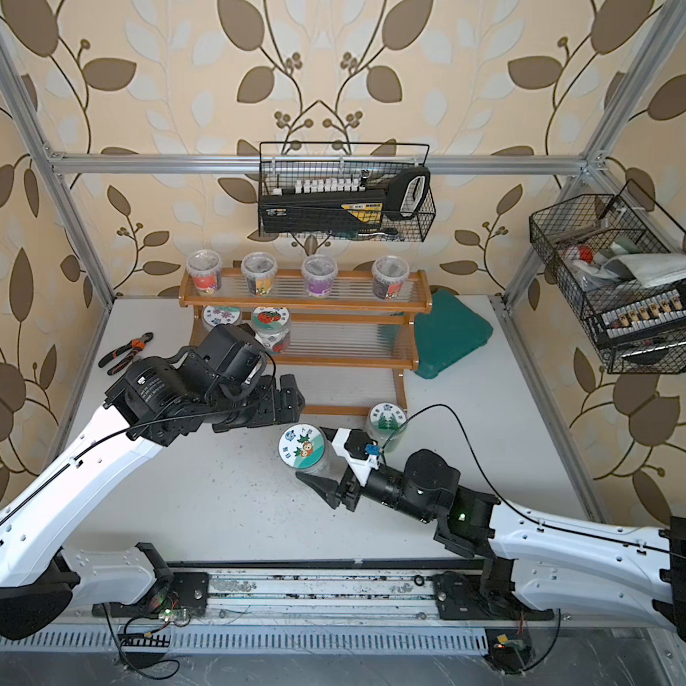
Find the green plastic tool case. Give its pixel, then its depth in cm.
(446, 332), 76.4 cm
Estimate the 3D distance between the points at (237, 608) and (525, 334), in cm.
103.3
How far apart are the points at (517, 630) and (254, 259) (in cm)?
80.2
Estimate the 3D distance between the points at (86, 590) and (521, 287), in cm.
124.6
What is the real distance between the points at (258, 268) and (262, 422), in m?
0.35
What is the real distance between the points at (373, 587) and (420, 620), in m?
0.09
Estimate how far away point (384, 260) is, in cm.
80.9
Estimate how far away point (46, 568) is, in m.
0.42
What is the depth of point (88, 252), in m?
1.12
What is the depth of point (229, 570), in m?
0.78
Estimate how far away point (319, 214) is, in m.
0.85
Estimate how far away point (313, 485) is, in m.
0.67
